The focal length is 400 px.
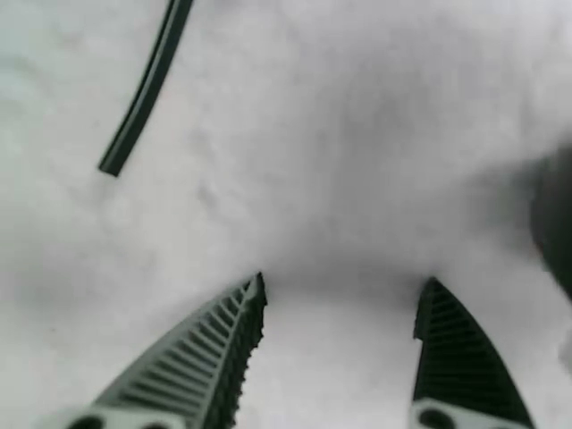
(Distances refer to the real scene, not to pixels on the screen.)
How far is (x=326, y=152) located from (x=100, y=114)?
0.065 metres

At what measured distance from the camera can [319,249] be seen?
0.123 metres

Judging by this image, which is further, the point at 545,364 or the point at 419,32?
the point at 545,364

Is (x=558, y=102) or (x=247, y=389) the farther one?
(x=247, y=389)

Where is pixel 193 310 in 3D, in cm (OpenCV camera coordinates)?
(-3.0, 3.1, 13.2)

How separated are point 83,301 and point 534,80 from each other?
148mm

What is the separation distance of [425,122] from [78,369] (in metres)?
0.139

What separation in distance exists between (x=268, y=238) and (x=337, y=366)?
0.050 meters

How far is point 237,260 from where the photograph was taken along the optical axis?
0.412 ft

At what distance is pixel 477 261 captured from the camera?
12.0 centimetres

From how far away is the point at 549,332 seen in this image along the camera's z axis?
123 millimetres

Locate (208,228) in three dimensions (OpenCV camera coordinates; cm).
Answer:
(-2.4, 0.4, 12.3)

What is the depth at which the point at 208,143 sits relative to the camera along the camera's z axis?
11.5 centimetres

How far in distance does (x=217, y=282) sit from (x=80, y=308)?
0.047 m

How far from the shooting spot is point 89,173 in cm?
12.0

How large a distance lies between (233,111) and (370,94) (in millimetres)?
38

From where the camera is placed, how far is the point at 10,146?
0.389 ft

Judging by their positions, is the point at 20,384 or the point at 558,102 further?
the point at 20,384

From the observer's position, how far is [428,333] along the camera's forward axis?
0.099 metres

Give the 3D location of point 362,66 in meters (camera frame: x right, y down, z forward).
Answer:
(0.020, -0.039, 0.107)

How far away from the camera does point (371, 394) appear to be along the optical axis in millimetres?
136
